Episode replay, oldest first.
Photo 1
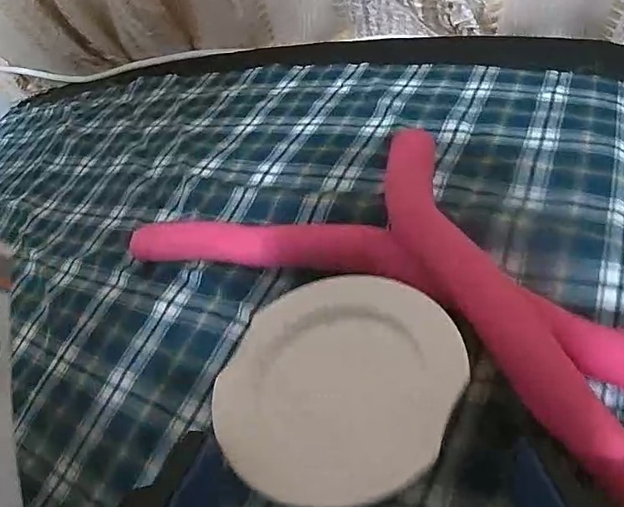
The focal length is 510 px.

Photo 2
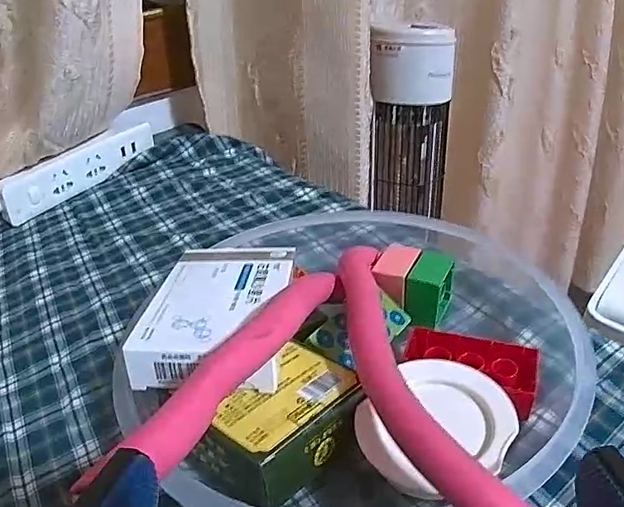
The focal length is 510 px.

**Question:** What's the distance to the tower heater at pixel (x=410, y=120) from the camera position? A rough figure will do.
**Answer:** Depth: 65 cm.

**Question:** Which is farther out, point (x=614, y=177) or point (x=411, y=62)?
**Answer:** My answer is point (x=614, y=177).

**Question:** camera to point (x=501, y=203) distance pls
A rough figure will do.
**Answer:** 98 cm.

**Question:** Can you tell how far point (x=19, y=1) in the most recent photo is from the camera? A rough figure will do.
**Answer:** I'd say 45 cm.

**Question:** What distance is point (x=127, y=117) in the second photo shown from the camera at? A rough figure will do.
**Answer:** Maybe 55 cm.

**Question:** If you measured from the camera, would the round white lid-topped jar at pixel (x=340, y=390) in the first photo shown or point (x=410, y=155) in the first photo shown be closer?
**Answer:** The round white lid-topped jar at pixel (x=340, y=390) in the first photo shown.

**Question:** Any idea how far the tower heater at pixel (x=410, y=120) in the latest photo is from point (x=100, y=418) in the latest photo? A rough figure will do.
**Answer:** Roughly 55 cm in a straight line.

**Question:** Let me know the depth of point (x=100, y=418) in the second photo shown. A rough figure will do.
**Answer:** It's 24 cm away.

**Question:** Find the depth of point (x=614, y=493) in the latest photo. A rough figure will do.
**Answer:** About 8 cm from the camera.

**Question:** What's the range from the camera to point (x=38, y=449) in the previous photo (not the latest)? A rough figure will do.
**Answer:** Somewhere near 16 cm.

